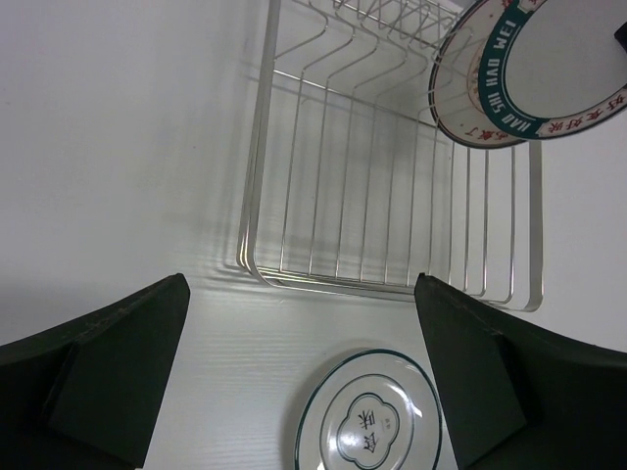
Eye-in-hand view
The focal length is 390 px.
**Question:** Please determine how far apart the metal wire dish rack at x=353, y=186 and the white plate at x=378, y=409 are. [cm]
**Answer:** A straight line from the metal wire dish rack at x=353, y=186 to the white plate at x=378, y=409 would be 24.0 cm long.

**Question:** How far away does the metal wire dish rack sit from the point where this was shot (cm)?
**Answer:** The metal wire dish rack sits 42.3 cm from the camera.

